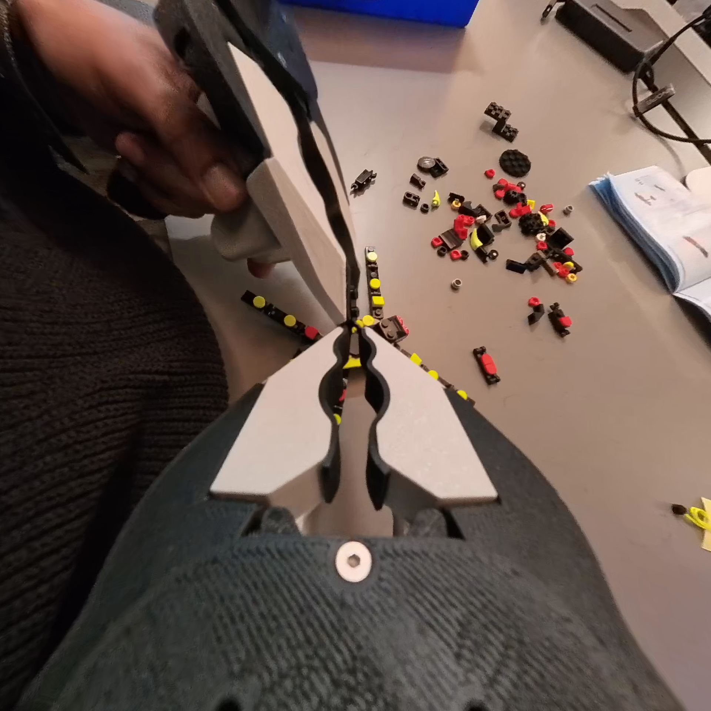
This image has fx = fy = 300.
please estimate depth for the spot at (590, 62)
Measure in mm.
I'd estimate 379 millimetres.

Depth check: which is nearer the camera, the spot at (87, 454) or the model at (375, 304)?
The spot at (87, 454) is in front.

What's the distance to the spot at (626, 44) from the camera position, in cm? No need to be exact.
Close to 37 centimetres.

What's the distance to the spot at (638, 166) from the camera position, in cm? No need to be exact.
Roughly 33 centimetres.

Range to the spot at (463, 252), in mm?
Roughly 255 millimetres from the viewpoint.

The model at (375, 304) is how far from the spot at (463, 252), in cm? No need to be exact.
Around 10 centimetres, point to point.

